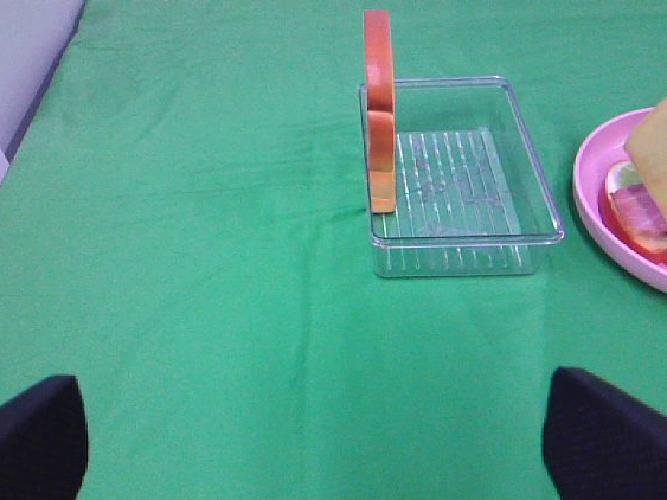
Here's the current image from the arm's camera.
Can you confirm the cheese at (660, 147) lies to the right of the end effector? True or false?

True

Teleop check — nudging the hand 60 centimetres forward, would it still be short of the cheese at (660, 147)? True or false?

False

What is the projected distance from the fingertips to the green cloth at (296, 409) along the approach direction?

22.2 centimetres

